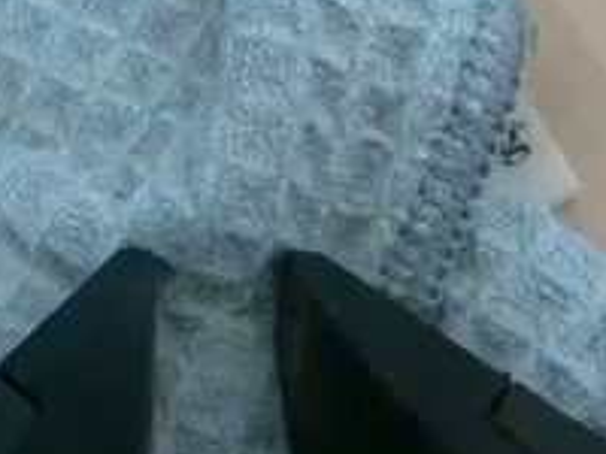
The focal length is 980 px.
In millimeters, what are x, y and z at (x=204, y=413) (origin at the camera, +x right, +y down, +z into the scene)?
(-11, 20, 107)

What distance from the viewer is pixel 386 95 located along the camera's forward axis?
10.9 centimetres

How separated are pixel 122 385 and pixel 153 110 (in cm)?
4.9

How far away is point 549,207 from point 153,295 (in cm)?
5.5

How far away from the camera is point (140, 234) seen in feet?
0.350

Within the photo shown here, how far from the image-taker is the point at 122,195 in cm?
11.0

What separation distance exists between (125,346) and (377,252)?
0.126 ft

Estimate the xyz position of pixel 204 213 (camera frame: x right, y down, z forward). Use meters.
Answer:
(-0.011, -0.002, 0.106)

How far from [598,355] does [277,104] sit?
0.140 feet

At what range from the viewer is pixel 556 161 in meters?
0.129

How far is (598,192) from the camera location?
0.419ft

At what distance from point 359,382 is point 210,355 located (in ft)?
0.102

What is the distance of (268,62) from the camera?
106 mm

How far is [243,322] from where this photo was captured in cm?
10.7

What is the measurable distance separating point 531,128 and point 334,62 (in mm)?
34

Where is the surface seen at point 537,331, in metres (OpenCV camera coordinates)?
(0.024, 0.011, 0.112)

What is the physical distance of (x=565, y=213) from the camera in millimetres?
128

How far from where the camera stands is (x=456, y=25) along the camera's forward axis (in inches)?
4.37
